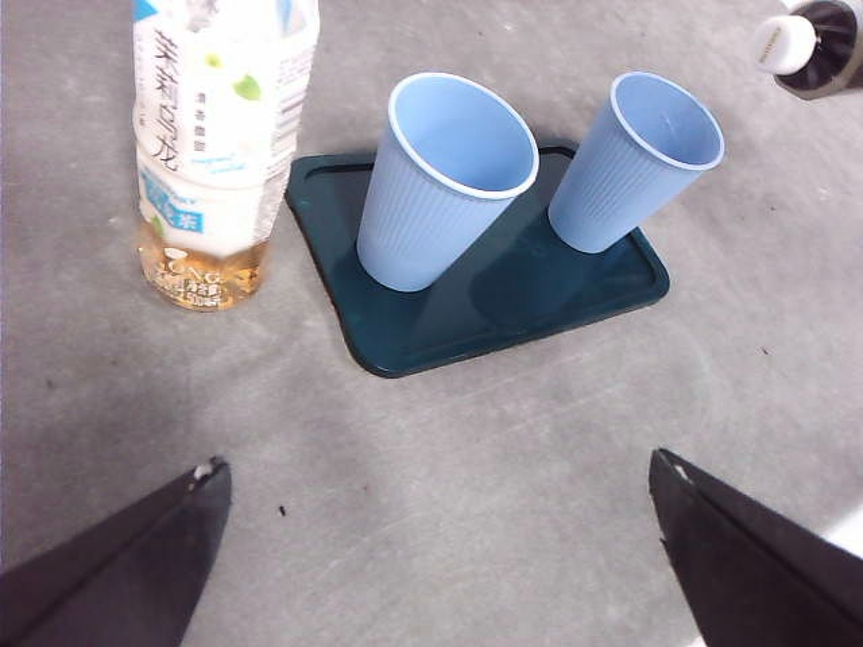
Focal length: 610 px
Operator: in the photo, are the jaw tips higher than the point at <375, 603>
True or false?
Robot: true
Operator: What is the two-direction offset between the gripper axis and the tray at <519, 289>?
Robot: 5.3 centimeters right; 5.3 centimeters down
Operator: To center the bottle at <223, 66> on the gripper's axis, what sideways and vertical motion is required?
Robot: 7.3 centimeters left; 8.0 centimeters up
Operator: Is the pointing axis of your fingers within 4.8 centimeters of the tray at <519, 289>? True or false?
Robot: false
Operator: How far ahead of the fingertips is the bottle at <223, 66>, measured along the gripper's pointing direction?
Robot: 11.6 centimeters
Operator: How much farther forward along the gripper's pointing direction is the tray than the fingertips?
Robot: 29.7 centimeters
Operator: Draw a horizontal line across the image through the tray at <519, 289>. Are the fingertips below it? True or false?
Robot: true
